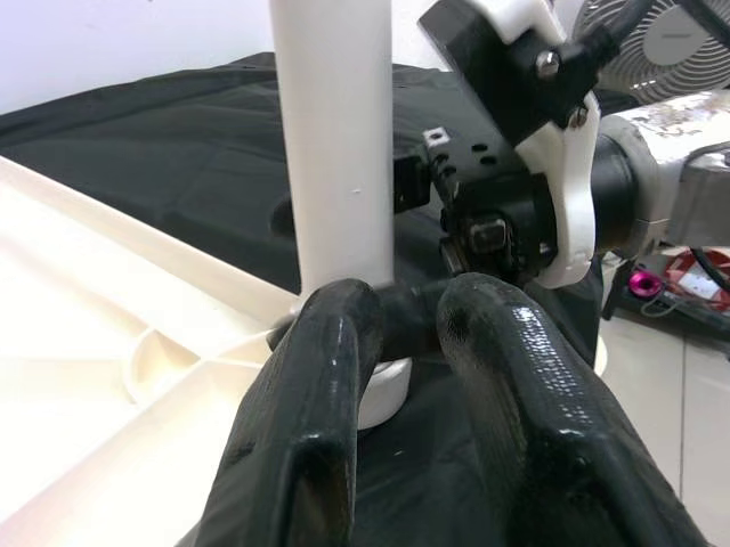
Taking depth into account, what's the distance between the point at <382, 192> and the point at <484, 63> (centimeters)?
Answer:
4.9
What's the camera's distance to the point at <357, 187> (centimeters)?
Answer:
14.7
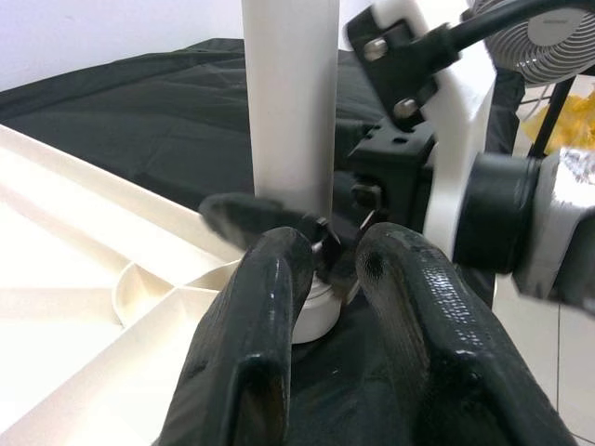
Taking depth into account, what's the distance between the point at <450, 106> and the point at <165, 174> (centimeters)?
Answer:
28.2
What's the camera's distance to the point at <211, 369> (centimeters)?
Answer:
5.8
